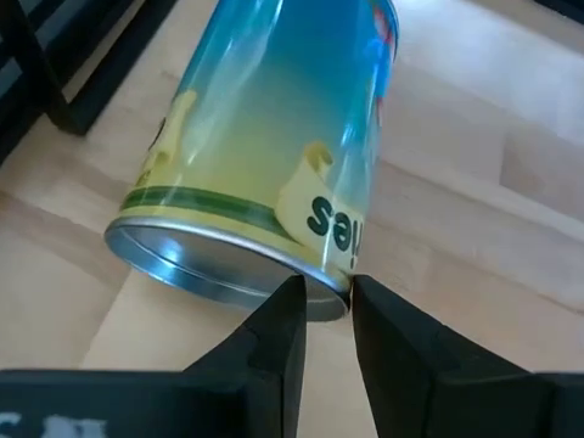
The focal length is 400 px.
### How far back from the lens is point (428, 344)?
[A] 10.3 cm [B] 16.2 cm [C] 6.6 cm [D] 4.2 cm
C

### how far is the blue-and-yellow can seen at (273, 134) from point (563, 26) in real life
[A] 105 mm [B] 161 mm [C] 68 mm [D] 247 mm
D

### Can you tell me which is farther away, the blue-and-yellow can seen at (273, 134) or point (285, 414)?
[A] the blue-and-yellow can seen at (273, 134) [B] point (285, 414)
A

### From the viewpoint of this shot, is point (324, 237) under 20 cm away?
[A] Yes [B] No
A

